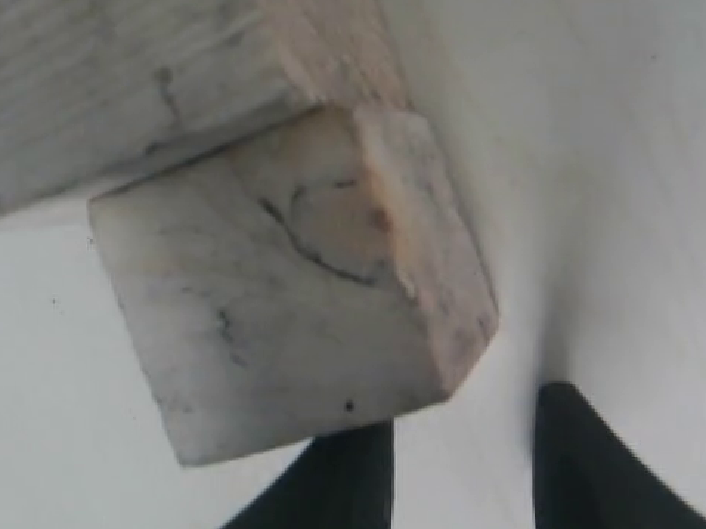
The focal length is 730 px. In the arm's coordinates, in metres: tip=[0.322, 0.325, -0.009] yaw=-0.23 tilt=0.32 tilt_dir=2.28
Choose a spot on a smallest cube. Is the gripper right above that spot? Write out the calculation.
Smallest cube: at (294, 309)
Where the gripper would land: (471, 405)
Gap right in the picture ≈ -0.012 m
Gap up in the picture ≈ 0.028 m
Picture right, in the arm's axes = (cos(yaw), sin(yaw)) = (cos(-0.23), sin(-0.23)) = (0.974, -0.228)
Picture up, in the arm's axes = (-sin(yaw), cos(yaw)) = (0.228, 0.974)
Move = gap right × picture right + gap up × picture up = -0.012 × (0.974, -0.228) + 0.028 × (0.228, 0.974) = (-0.005, 0.030) m
Target = tip + move = (0.322, 0.325) + (-0.005, 0.030) = (0.317, 0.355) m
Distance to move = √((-0.005)² + 0.030²) = 0.030 m
Lined up (within 0.02 m)? 0.030 ≥ 0.02, so no
